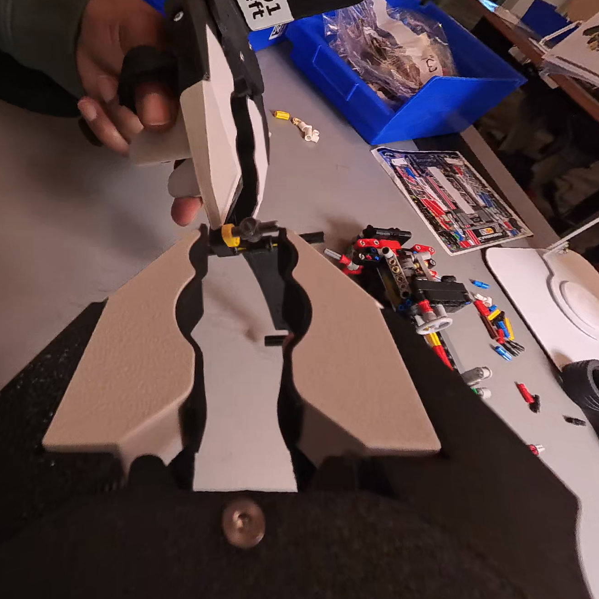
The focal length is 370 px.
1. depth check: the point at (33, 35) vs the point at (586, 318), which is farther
point at (586, 318)
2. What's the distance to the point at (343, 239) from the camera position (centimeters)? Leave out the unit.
34.7
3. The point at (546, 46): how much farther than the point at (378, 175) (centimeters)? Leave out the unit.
131.9
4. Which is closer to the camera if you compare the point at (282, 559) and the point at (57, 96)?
point at (282, 559)
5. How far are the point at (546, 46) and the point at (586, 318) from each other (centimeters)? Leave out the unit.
193.2
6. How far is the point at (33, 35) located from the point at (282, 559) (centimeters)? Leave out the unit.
32.4
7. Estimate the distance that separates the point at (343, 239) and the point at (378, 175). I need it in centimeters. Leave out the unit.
13.9
